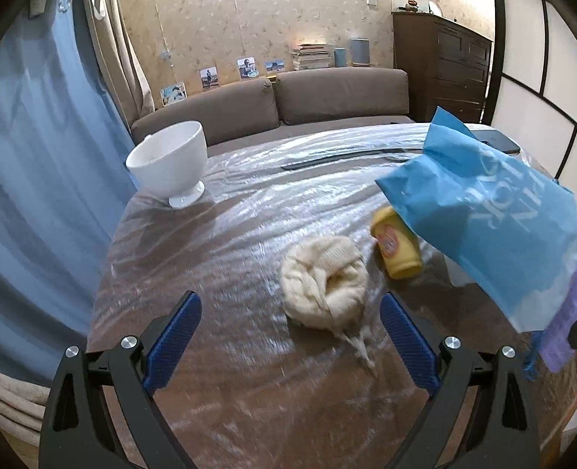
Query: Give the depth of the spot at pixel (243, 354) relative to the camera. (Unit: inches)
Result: 4.8 in.
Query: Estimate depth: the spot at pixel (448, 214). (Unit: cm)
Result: 9.4 cm.
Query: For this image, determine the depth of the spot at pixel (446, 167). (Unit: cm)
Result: 10.6 cm.
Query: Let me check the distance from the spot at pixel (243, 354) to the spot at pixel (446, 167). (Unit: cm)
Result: 16.1 cm.
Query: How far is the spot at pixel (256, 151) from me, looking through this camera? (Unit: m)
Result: 0.273 m.
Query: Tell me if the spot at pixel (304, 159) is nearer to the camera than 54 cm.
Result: Yep.
